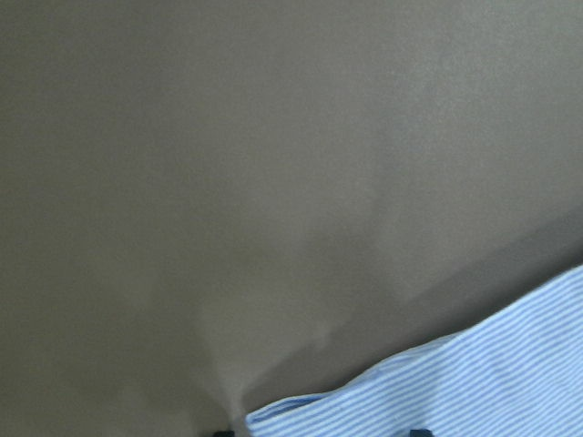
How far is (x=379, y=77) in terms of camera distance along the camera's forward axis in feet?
0.526

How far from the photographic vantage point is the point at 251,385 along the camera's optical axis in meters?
0.149

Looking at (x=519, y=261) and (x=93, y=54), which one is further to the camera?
(x=519, y=261)

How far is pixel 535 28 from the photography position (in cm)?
17.4

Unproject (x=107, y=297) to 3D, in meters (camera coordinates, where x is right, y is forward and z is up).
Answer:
(-0.061, 0.141, -0.025)

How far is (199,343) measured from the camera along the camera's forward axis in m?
0.146

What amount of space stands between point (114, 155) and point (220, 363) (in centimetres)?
8.0

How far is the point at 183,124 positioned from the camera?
14.7cm

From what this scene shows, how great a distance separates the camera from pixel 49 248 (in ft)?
0.452

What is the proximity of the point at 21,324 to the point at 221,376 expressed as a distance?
67mm

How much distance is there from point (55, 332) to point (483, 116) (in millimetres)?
175

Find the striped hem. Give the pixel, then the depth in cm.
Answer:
(475, 382), 15.1 cm

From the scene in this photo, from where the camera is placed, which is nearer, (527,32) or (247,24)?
(247,24)

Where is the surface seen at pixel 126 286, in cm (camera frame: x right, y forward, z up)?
(-5.6, 14.2, -2.2)

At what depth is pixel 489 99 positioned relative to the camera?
6.65 inches

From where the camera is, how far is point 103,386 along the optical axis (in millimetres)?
140

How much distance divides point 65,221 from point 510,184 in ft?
0.543
